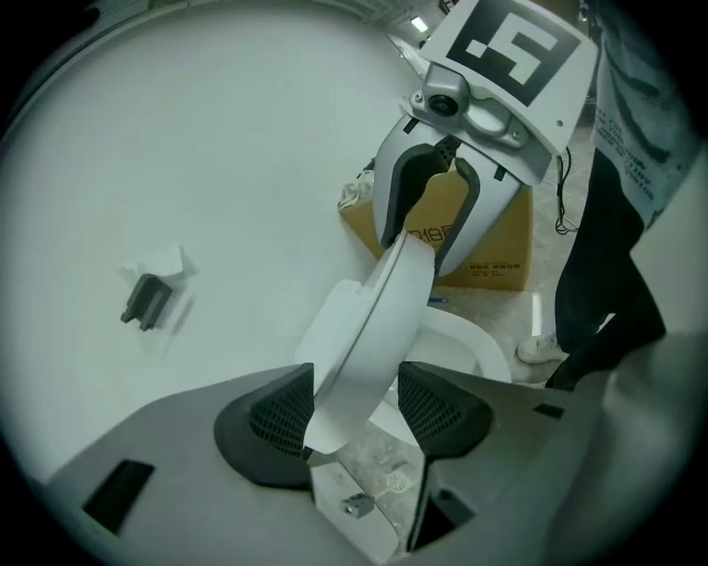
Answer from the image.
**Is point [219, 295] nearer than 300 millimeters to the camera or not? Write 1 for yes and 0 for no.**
0

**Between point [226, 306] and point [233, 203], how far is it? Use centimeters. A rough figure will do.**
About 39 centimeters

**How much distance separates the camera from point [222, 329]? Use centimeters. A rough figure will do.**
About 52 centimeters

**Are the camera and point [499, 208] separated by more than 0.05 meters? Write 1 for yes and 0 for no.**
1

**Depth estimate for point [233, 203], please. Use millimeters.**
About 527 millimeters

